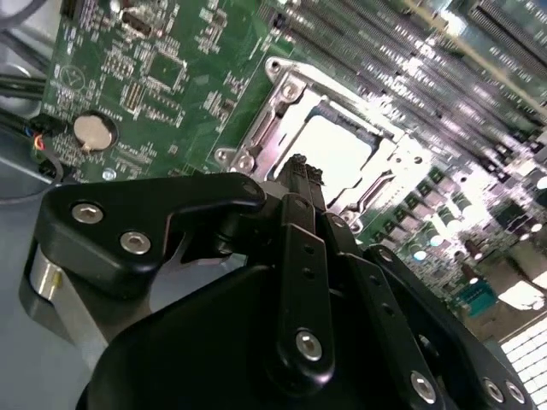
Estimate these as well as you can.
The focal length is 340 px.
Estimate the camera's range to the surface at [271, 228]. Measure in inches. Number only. 4.4
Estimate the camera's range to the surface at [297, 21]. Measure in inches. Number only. 5.9
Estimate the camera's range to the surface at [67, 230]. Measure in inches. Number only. 2.6
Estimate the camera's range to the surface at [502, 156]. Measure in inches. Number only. 7.0
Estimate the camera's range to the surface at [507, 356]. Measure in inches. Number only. 8.3
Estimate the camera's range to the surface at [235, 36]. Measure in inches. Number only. 6.2
